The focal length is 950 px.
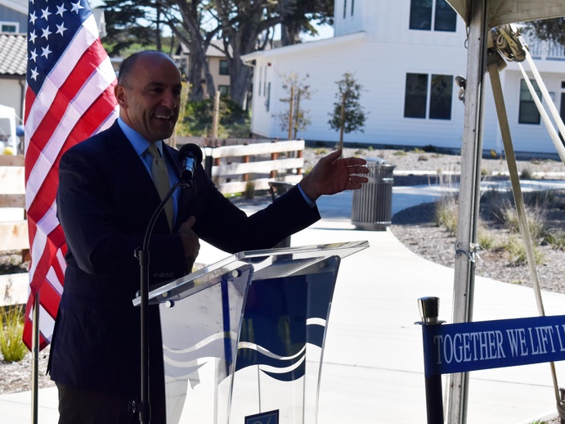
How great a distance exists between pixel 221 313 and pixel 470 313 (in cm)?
251

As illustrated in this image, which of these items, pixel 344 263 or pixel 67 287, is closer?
pixel 67 287

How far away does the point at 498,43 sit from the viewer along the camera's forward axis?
5.23 meters

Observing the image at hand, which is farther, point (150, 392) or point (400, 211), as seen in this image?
point (400, 211)

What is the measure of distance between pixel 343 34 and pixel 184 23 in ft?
71.1

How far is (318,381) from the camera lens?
316 centimetres

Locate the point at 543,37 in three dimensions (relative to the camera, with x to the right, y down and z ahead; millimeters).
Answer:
(5873, -3932, 21022)

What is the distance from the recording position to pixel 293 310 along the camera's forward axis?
2998 mm

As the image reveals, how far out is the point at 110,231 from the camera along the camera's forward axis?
117 inches

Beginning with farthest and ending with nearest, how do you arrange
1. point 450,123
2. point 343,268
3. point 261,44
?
point 261,44, point 450,123, point 343,268

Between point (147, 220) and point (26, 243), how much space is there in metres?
5.46

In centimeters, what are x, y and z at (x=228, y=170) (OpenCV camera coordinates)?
(-113, -87, 1992)

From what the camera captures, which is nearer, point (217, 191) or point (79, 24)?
point (217, 191)

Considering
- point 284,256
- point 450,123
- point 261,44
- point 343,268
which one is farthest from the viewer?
point 261,44

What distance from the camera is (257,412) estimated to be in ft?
9.51

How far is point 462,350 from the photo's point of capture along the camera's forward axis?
11.1 feet

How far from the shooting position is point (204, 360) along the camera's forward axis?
2.83 meters

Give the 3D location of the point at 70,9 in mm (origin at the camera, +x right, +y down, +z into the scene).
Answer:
(-1119, -1071, 5043)

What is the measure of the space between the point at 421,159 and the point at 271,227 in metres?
27.4

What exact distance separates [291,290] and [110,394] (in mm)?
704

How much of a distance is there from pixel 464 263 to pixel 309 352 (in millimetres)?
2036

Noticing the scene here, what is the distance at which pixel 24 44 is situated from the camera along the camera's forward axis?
39880 mm

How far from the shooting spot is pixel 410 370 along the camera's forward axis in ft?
23.9
